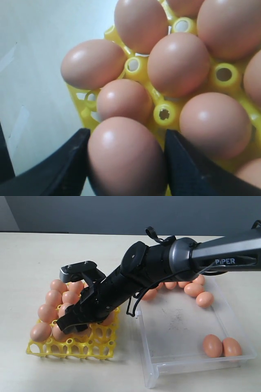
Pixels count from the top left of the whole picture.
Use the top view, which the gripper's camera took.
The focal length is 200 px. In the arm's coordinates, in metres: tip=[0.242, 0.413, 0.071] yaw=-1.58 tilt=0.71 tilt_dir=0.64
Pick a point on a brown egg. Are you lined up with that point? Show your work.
Brown egg: at (126, 159)
Spot straight below the gripper: (129, 142)
Offset right in the picture ≈ 0.012 m
Offset up in the picture ≈ -0.005 m
Picture right, in the arm's axes = (cos(yaw), sin(yaw)) = (cos(-1.58), sin(-1.58)) = (-0.009, -1.000)
Picture up, in the arm's axes = (-sin(yaw), cos(yaw)) = (1.000, -0.009)
Move = offset right × picture right + offset up × picture up = 0.012 × (-0.009, -1.000) + (-0.005) × (1.000, -0.009) = (-0.005, -0.012) m
New position = tip + move = (0.242, 0.413) + (-0.005, -0.012) = (0.237, 0.401) m
Distance to move = √((-0.005)² + (-0.012)²) = 0.013 m
Lined up (within 0.02 m)? 0.013 < 0.02, so yes
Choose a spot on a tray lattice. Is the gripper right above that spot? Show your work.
Tray lattice: at (165, 114)
Spot straight below the gripper: (129, 142)
Offset right in the picture ≈ 0.013 m
Offset up in the picture ≈ 0.019 m
Picture right, in the arm's axes = (cos(yaw), sin(yaw)) = (cos(-1.58), sin(-1.58)) = (-0.009, -1.000)
Picture up, in the arm's axes = (-sin(yaw), cos(yaw)) = (1.000, -0.009)
Move = offset right × picture right + offset up × picture up = 0.013 × (-0.009, -1.000) + 0.019 × (1.000, -0.009) = (0.019, -0.013) m
New position = tip + move = (0.242, 0.413) + (0.019, -0.013) = (0.261, 0.400) m
Distance to move = √(0.019² + (-0.013)²) = 0.023 m
Lined up (within 0.02 m)? 0.023 ≥ 0.02, so no
